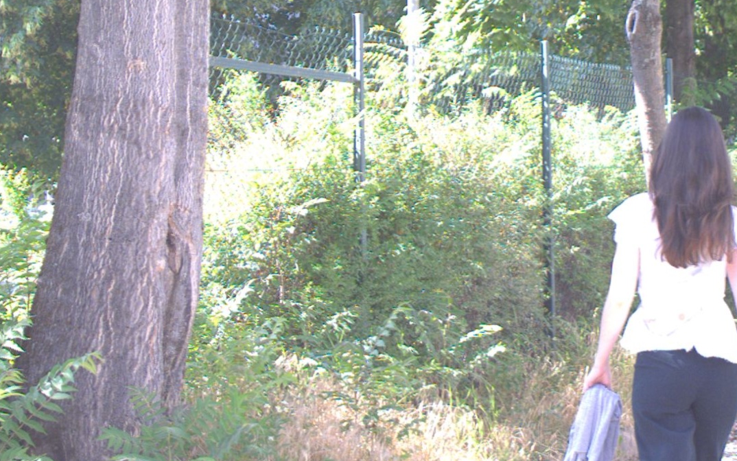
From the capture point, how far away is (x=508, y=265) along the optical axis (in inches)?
498

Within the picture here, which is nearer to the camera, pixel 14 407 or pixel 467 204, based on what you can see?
pixel 14 407

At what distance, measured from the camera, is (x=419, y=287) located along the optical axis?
11.5 metres

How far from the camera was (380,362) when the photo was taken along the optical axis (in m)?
9.21

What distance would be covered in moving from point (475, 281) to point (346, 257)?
145cm

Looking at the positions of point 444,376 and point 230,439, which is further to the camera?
point 444,376

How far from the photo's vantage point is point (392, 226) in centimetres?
1149

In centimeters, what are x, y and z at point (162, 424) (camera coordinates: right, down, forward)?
(-70, 65, 798)

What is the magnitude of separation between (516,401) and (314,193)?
176 centimetres

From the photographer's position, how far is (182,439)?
787 cm

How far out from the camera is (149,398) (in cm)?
804

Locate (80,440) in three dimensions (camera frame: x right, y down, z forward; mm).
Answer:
(-993, 718, 8108)

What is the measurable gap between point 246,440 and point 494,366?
2.82 meters

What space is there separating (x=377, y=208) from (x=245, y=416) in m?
3.16

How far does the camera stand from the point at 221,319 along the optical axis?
395 inches

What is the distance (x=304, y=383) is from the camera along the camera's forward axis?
32.1ft

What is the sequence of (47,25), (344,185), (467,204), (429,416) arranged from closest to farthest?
(429,416) < (344,185) < (467,204) < (47,25)

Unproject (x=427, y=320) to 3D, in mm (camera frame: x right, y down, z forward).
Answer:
(272, 414, 10892)

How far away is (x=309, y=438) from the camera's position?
8.80 metres

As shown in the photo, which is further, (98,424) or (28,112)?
(28,112)

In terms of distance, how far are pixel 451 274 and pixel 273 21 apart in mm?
14208

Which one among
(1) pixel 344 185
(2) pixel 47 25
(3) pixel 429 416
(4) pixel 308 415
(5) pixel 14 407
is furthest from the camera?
(2) pixel 47 25

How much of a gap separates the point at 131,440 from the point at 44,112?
1571cm
